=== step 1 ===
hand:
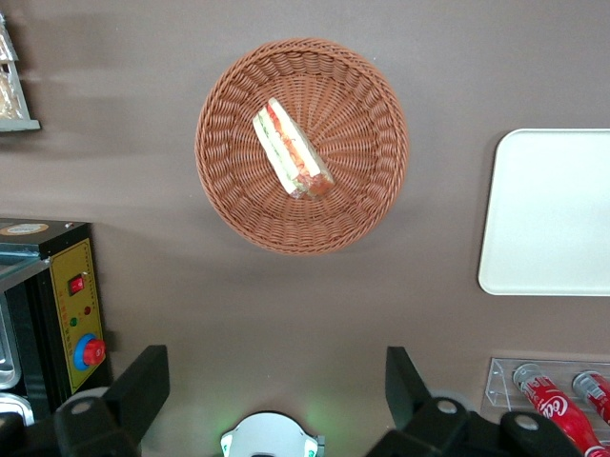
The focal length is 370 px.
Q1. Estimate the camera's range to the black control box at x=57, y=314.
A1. 538 mm

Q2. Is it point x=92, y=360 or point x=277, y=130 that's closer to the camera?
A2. point x=277, y=130

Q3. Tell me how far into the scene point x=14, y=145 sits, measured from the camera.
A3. 575 mm

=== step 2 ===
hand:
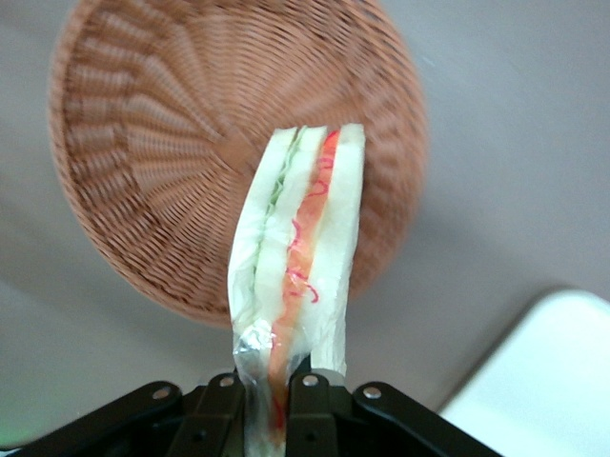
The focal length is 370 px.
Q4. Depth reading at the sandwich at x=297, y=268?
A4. 136 mm

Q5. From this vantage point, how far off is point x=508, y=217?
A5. 306 mm

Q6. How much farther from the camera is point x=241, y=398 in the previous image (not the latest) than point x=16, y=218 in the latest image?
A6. 307 mm

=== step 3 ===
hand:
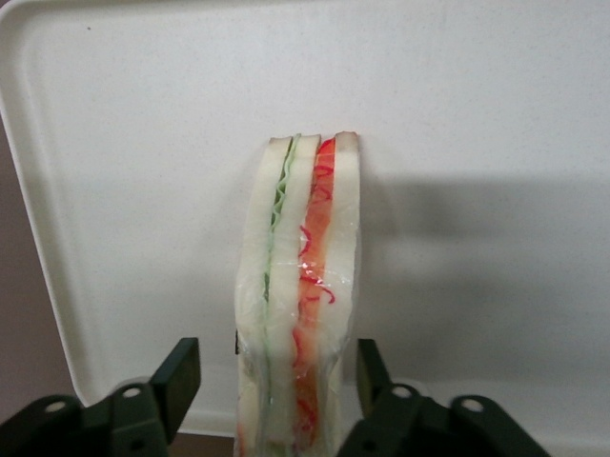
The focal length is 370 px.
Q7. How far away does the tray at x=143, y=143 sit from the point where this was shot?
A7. 206 mm

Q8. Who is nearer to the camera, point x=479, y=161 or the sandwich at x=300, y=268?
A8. the sandwich at x=300, y=268

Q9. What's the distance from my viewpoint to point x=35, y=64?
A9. 201 mm

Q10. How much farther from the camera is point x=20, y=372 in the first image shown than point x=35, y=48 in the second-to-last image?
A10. 196 mm

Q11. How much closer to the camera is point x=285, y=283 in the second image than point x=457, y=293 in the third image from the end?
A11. 488 mm

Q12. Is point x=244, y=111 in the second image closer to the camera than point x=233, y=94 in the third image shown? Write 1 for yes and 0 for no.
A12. 0

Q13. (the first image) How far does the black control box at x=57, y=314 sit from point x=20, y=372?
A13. 94 mm

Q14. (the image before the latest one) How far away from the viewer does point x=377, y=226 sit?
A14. 286 mm

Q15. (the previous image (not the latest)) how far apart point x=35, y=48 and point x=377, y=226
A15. 343 mm

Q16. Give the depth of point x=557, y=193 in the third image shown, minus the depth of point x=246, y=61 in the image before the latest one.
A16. -110 mm

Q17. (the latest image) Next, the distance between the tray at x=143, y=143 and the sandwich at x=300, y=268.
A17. 131 mm

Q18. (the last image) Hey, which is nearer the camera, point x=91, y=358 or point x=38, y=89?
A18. point x=38, y=89

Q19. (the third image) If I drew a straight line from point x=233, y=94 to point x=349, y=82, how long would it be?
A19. 60 mm

